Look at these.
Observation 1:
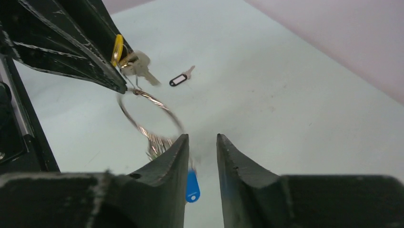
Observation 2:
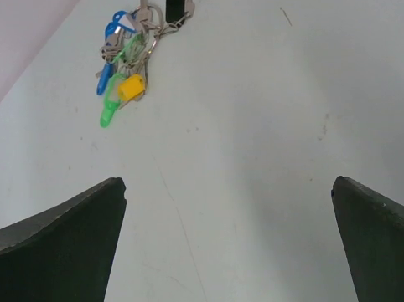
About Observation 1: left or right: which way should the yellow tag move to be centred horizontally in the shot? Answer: Right.
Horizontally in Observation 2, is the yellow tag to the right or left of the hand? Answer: Left.
